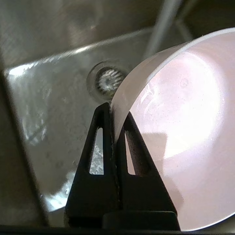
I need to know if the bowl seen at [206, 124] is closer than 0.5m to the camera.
Yes.

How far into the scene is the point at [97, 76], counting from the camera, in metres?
0.51m.

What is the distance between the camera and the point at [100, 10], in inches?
17in.

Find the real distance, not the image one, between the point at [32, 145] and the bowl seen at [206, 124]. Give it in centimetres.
36cm.

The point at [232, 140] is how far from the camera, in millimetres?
206mm.

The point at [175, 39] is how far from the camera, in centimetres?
58cm.

